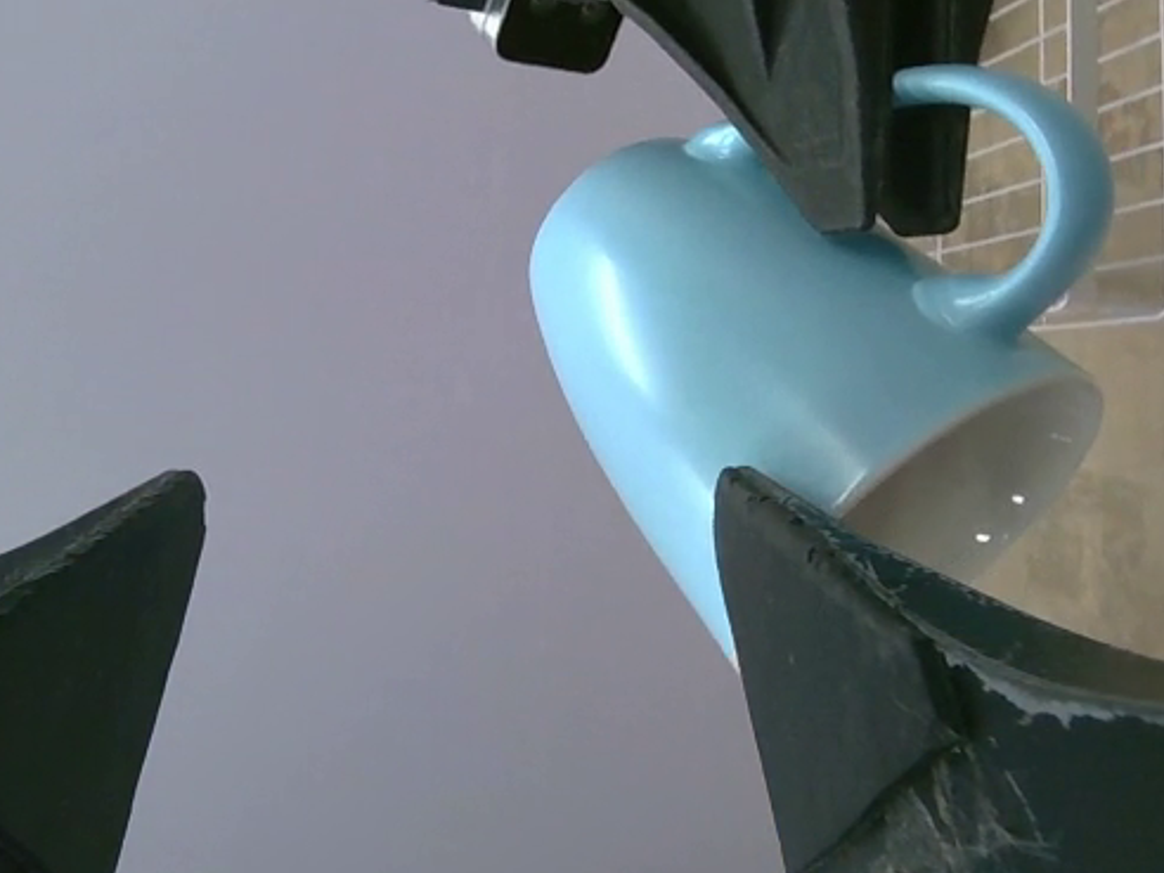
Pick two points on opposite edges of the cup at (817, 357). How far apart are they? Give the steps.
Physical size ~ 9.3 cm
Edge pixels: (584, 435), (1085, 268)
Apparent size = sqrt((1085 - 584)**2 + (435 - 268)**2) = 528 px
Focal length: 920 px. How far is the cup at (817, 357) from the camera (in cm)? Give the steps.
Depth = focal length * physical size / apparent size = 920 * 9.3 / 528 = 16.2 cm
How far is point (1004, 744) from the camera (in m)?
0.07
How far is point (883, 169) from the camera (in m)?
0.15
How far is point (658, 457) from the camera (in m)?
0.17
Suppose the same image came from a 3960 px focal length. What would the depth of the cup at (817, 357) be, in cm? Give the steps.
Depth = focal length * physical size / apparent size = 3960 * 9.3 / 528 = 69.8 cm
